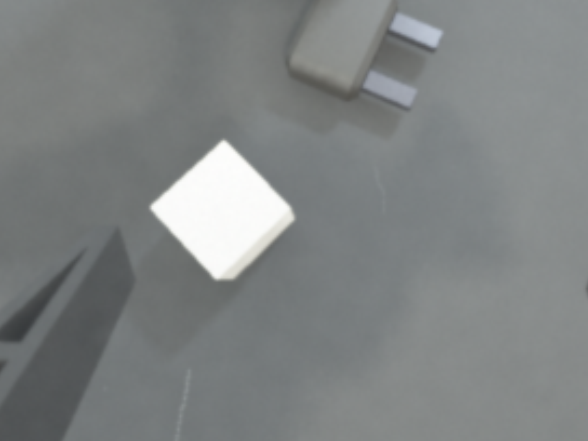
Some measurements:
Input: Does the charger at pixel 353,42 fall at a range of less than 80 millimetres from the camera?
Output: No.
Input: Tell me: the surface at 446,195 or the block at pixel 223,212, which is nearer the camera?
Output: The block at pixel 223,212.
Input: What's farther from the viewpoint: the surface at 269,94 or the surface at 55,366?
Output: The surface at 269,94.
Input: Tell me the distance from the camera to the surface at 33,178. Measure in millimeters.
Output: Around 160 millimetres.
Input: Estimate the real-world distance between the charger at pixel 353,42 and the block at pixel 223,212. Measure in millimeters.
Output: Around 65 millimetres.
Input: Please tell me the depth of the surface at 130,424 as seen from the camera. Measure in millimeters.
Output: Around 150 millimetres.
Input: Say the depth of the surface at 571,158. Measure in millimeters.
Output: Around 152 millimetres.
